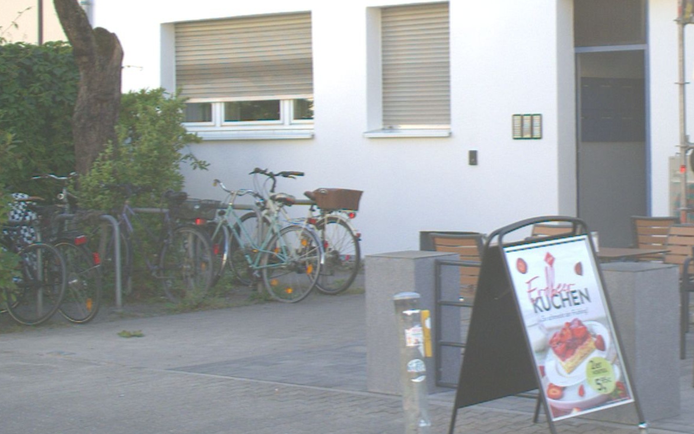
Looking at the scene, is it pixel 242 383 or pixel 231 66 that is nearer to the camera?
pixel 242 383

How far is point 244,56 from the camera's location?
23976 millimetres

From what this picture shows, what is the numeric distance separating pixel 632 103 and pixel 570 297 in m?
11.4

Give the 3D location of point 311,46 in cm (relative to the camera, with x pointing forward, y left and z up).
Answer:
(2320, 41, 194)

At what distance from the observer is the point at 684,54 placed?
19553 mm

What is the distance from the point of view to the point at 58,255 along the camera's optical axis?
1652cm

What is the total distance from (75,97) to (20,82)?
0.63 metres

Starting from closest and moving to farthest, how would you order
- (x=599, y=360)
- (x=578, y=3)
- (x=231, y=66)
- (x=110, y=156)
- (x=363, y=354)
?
1. (x=599, y=360)
2. (x=363, y=354)
3. (x=110, y=156)
4. (x=578, y=3)
5. (x=231, y=66)

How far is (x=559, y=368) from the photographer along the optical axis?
10035 mm

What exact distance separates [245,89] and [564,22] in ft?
16.7

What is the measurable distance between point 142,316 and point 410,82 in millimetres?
5960

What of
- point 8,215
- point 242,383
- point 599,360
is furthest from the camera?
point 8,215

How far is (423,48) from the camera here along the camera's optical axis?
21935 mm

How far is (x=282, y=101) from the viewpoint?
23.4 meters

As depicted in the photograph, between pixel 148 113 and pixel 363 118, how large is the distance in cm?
235

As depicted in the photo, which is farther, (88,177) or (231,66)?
(231,66)

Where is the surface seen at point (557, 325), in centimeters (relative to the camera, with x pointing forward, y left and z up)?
(1015, -105, -54)

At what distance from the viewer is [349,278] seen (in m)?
18.6

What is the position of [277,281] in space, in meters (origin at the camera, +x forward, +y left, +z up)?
(18.03, 0.62, -0.57)

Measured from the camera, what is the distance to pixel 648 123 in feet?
70.8

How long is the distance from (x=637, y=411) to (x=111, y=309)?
696cm

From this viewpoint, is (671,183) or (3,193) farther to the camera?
(671,183)

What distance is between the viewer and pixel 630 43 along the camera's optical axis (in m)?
20.1
